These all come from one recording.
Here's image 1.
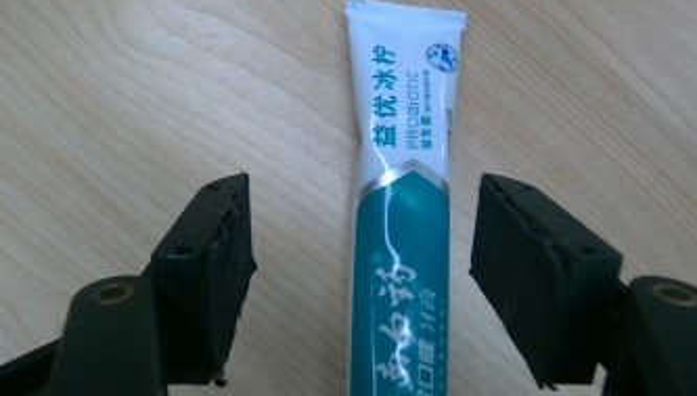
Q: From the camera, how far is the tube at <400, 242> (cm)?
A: Estimated at 14.5 centimetres.
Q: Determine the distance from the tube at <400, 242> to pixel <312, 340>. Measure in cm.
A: That's roughly 5.1 centimetres.
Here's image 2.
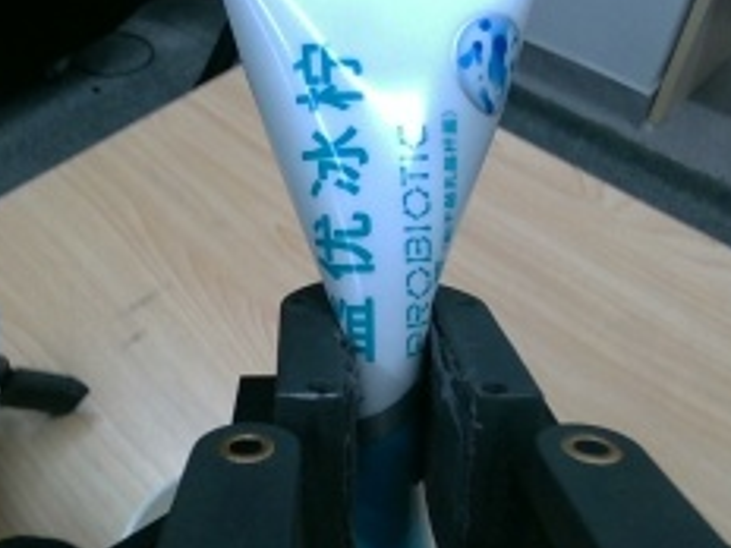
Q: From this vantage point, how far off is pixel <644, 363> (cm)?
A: Depth: 38.5 centimetres.
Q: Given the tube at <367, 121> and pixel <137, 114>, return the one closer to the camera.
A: the tube at <367, 121>
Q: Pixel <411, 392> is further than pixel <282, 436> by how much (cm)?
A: Looks like 2.0 centimetres.
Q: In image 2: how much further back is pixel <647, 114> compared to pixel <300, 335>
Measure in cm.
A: Pixel <647, 114> is 141.1 centimetres farther back.
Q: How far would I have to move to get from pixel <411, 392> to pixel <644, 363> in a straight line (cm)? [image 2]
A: Just about 33.0 centimetres.
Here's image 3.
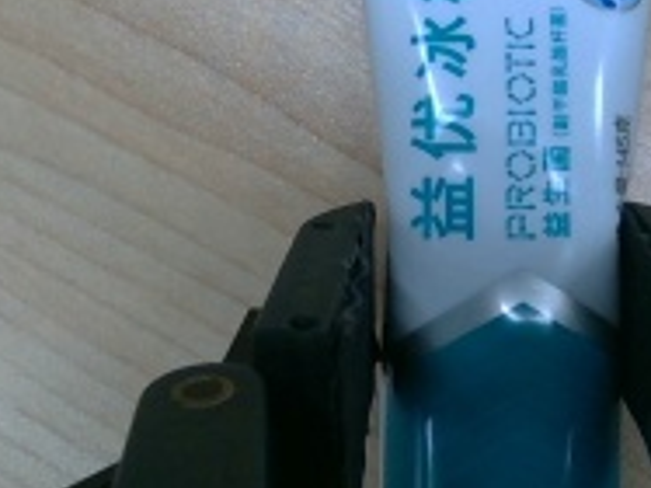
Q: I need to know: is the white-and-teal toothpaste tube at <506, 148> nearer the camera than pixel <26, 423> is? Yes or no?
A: Yes.
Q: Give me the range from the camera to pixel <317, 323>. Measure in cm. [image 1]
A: Maybe 16.5 centimetres.
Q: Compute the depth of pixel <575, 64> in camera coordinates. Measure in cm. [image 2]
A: Estimated at 154.7 centimetres.
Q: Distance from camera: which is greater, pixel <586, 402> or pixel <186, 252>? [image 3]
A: Pixel <186, 252> is further away.
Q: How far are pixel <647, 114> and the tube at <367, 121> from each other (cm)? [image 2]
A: I get 157.0 centimetres.
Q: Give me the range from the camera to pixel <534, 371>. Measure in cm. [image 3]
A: Pixel <534, 371> sits about 8.0 centimetres away.
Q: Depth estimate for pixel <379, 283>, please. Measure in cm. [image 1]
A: The depth is 14.4 centimetres.
